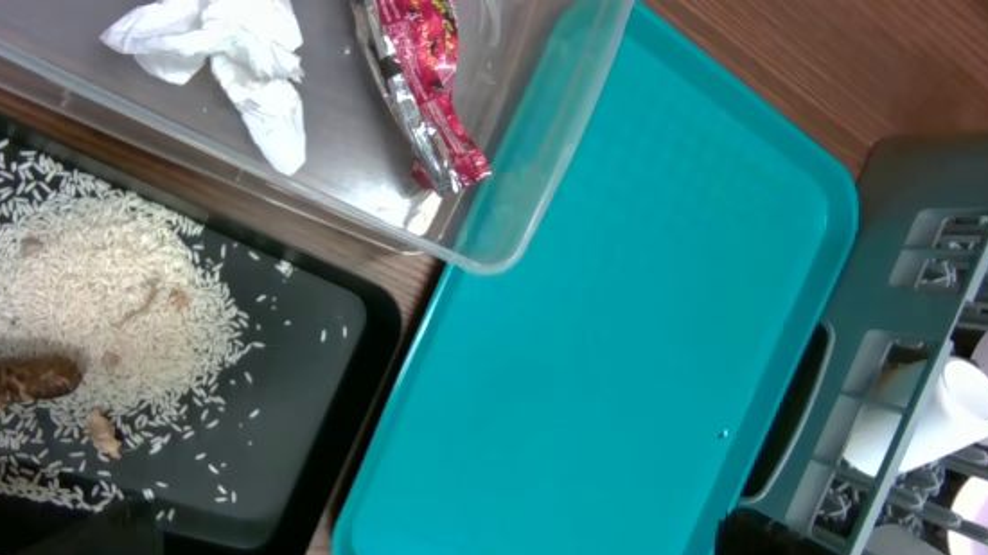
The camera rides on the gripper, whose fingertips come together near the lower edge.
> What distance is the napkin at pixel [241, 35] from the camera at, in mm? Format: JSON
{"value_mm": 254}
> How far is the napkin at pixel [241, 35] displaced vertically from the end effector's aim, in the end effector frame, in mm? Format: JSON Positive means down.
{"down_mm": -75}
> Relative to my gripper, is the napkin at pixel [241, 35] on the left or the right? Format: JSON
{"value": "left"}
